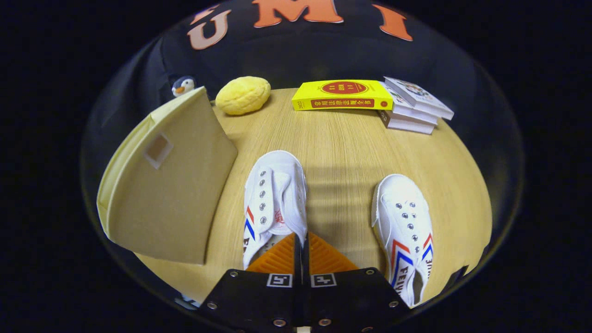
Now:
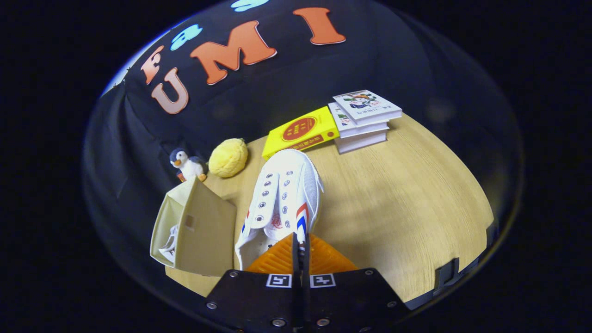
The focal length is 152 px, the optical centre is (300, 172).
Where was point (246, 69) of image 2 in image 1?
[303, 23]
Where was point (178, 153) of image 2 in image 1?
[185, 81]
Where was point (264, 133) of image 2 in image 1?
[290, 88]
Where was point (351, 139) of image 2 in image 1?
[401, 118]
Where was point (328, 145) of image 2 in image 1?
[372, 115]
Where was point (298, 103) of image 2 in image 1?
[343, 70]
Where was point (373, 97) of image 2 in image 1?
[426, 93]
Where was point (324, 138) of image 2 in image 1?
[376, 105]
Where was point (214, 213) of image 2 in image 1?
[203, 148]
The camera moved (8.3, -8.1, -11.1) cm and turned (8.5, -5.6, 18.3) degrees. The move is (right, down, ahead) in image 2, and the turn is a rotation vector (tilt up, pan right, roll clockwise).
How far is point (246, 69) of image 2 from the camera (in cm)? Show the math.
In image 1: (303, 23)
Lens distortion: too large to triangulate
Depth by eye ≈ 46.7 cm
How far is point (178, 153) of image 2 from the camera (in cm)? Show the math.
In image 1: (185, 81)
Lens distortion: too large to triangulate
Depth by eye ≈ 51.9 cm
